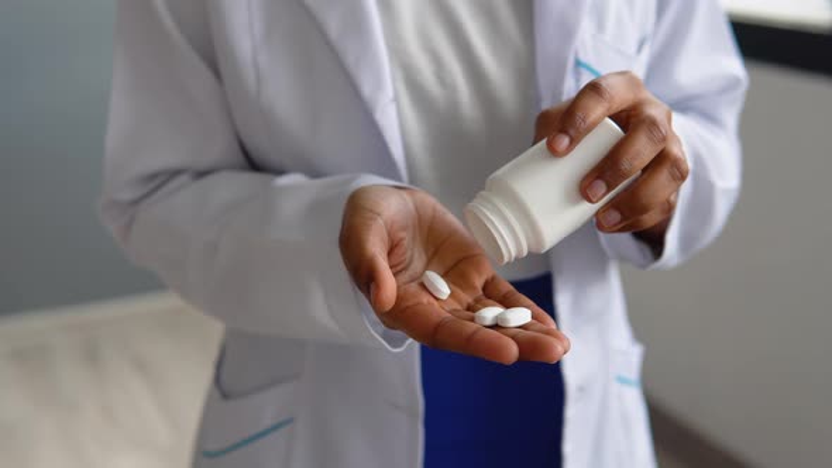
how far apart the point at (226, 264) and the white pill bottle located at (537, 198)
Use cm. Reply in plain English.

In the real scene, the point at (226, 264) and the white pill bottle located at (537, 198) are separated by 21.6 cm, point to point.

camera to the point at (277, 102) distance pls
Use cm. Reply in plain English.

The camera is separated from the point at (277, 102) by 85.8 cm.

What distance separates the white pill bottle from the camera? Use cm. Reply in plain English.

Looking through the camera, the white pill bottle is about 75.3 cm away.

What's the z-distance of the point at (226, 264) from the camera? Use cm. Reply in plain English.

The estimated depth of the point at (226, 264) from the camera is 85.6 cm.

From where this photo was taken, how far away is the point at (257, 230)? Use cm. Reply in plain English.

The distance between the lens and the point at (257, 230) is 84.4 cm.

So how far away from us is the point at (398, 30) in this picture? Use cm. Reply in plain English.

Looking through the camera, the point at (398, 30) is about 86.0 cm away.

